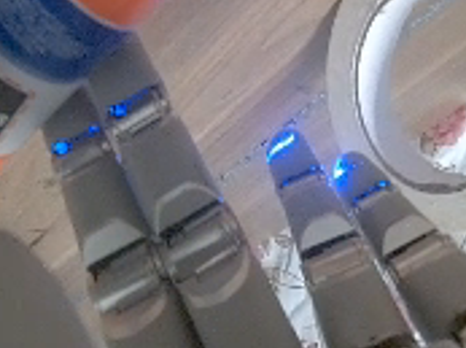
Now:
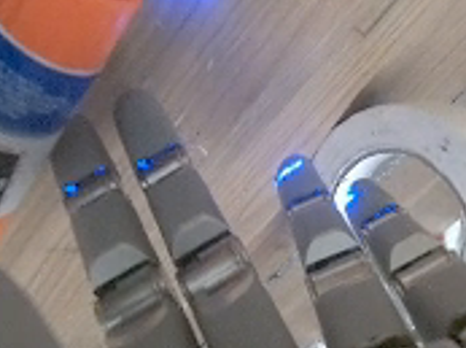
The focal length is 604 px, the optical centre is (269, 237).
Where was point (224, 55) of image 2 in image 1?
out of view
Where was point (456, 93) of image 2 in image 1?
out of view
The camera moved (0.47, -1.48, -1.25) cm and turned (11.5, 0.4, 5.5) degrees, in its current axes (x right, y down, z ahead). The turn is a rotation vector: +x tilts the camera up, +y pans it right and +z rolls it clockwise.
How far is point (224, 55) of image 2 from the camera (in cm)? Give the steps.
In image 1: out of view, so can't triangulate
Depth by eye ≈ 19.1 cm
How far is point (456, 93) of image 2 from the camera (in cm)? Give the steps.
In image 1: out of view, so can't triangulate
Depth by eye ≈ 32.8 cm
